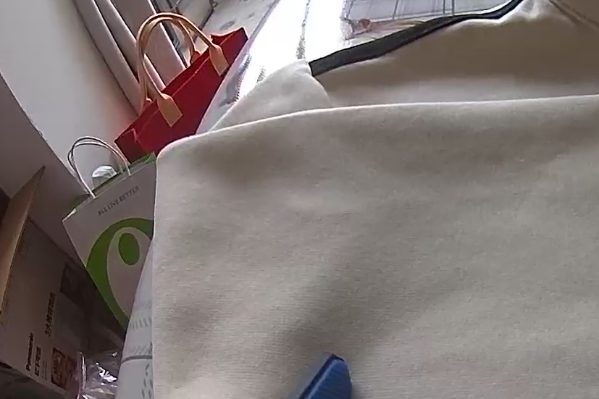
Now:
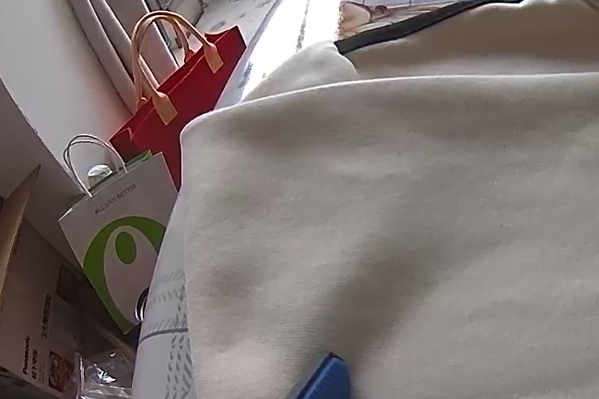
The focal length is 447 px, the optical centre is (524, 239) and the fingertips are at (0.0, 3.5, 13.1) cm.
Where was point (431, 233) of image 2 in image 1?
[384, 277]
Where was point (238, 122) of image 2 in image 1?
[204, 152]
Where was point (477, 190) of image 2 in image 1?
[434, 230]
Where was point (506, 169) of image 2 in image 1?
[466, 207]
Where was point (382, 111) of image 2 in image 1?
[342, 143]
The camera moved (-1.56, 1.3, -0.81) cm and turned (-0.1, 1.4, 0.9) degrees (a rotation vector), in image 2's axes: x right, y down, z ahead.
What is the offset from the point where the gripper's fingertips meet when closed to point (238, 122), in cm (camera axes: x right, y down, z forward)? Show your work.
Same point in image 1: (204, 152)
Lens distortion: too large to triangulate
Depth ≈ 14.0 cm
Right of the camera ≈ -10.9 cm
Down from the camera ≈ -4.5 cm
Offset = (right, down, depth) - fingertips = (-10.9, -4.5, 14.0) - (0.0, 3.5, 13.1) = (-10.9, -8.0, 0.9) cm
Would closing now pinch that exact spot? no
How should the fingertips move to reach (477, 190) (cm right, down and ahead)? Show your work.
Same point in image 1: (434, 230)
Lens distortion: small
With the camera's turn undone = (434, 230) rotated by (0.1, -1.4, -0.9) degrees = (422, 231)
Shift in x = 422 - 477 = -55 px
Pixels from centre = 422 - 524 = -102 px
Depth = (focal length · move right - pixels from centre · move ahead) / shift = (447 · (-1.56) - (-102) · (-0.81)) / (-55) = (-697.32 - 82.62) / (-55) = -779.94 / (-55) = 14.2 cm
Right of the camera = (x - centre x) · depth / focal length = (477 - 524) · 14.2 / 447 = -1.5 cm
Down from the camera = (y - centre y) · depth / focal length = (190 - 239) · 14.2 / 447 = -1.6 cm
Offset = (right, down, depth) - fingertips = (-1.5, -1.6, 14.2) - (0.0, 3.5, 13.1) = (-1.5, -5.1, 1.1) cm
Would closing now pinch that exact spot? no
